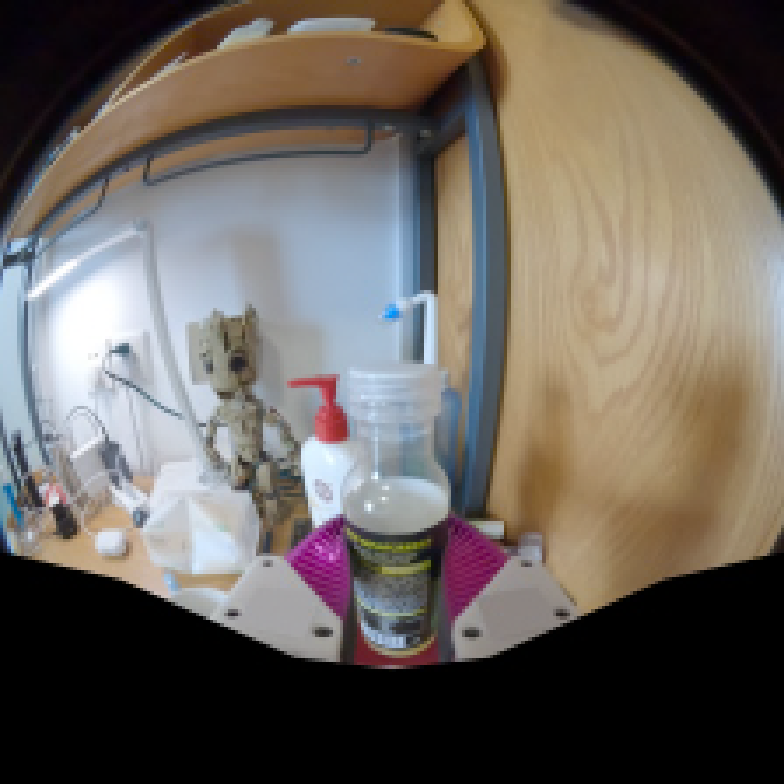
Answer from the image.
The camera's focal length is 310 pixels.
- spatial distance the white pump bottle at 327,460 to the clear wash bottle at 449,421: 6.4 inches
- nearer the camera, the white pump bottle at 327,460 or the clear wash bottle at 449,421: The white pump bottle
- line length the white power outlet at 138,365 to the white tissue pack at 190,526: 11.5 inches
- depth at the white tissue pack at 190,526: 9.4 inches
